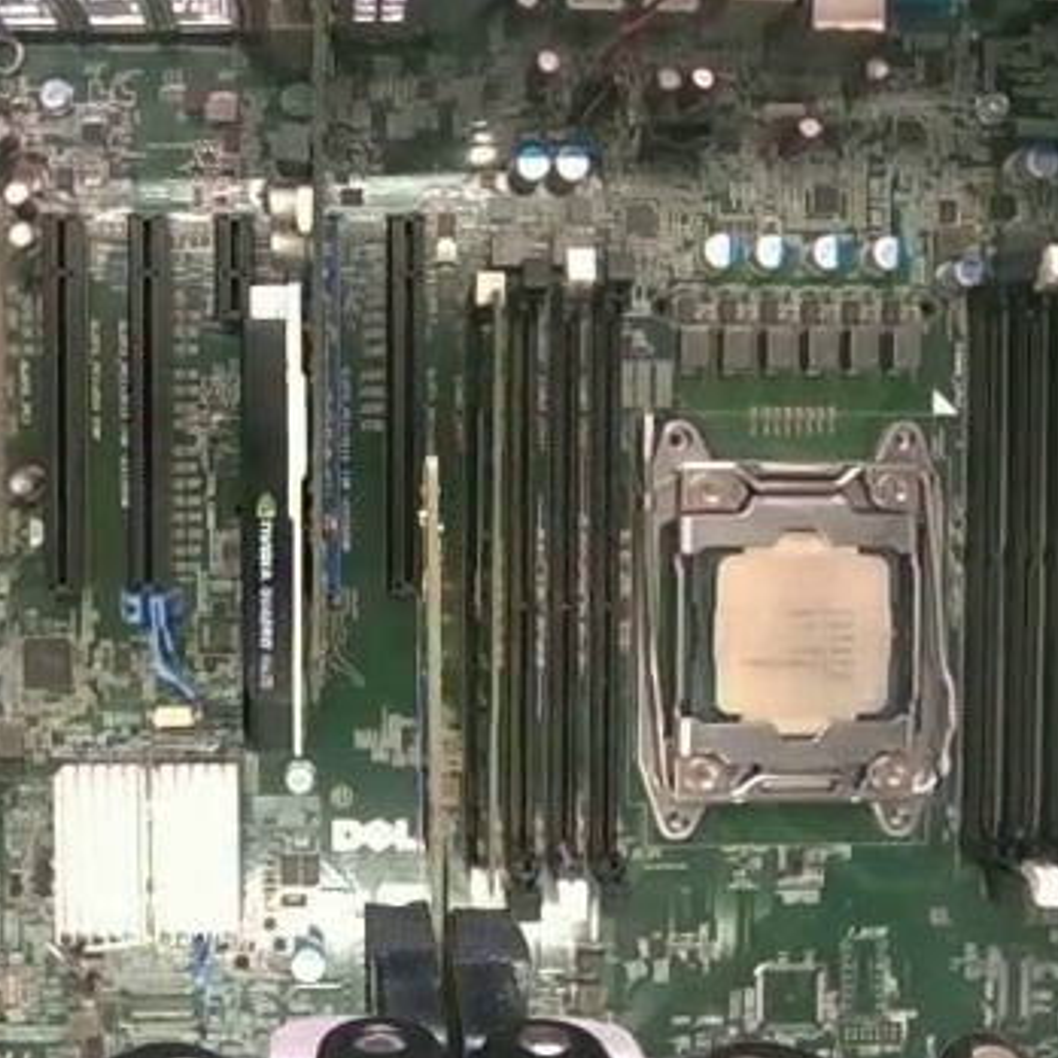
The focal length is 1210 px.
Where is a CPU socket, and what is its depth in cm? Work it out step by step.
Location: (795, 630)
Edges: (792, 464), (796, 802)
Size in the image = sqrt((796 - 792)**2 + (802 - 464)**2) = 338 px
Real size ~ 8.3 cm
Depth = focal length * real size / size in the image = 1210 * 8.3 / 338 = 29.7 cm
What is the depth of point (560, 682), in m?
0.294
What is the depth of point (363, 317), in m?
0.292
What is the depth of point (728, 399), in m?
0.295
